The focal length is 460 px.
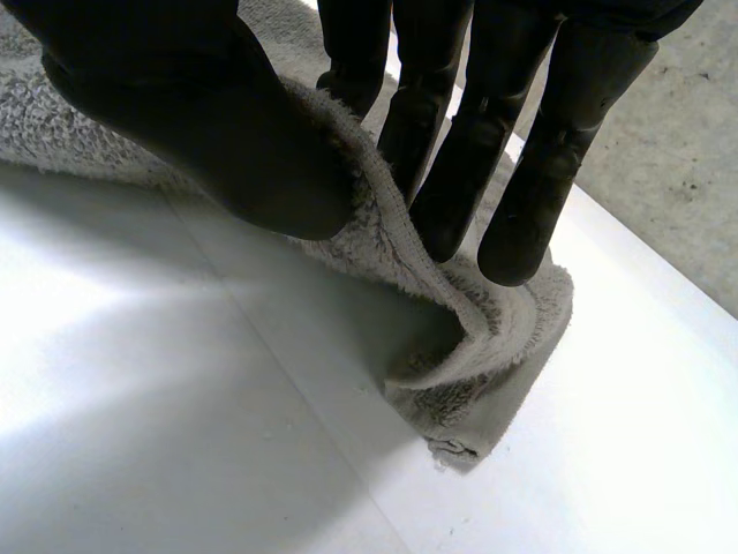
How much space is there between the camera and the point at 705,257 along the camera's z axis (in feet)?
1.685

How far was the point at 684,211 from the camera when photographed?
0.518 meters

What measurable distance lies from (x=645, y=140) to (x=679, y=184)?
64mm

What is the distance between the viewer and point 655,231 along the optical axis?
0.540 m

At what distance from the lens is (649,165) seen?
0.533 m

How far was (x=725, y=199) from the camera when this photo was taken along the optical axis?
49.3cm

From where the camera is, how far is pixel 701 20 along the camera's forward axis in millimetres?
480

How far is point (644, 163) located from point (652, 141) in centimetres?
2.6

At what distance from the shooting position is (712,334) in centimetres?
45.1

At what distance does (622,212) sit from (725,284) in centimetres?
13.5

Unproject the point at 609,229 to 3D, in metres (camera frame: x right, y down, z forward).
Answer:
(0.283, -0.051, 0.523)

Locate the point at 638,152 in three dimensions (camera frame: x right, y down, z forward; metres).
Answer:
(0.326, -0.143, 0.537)

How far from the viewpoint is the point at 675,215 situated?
52.5 cm

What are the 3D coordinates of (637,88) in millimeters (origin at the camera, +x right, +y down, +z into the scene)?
(318, -216, 526)

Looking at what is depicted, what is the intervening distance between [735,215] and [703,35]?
0.195m

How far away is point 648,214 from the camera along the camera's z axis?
0.542m
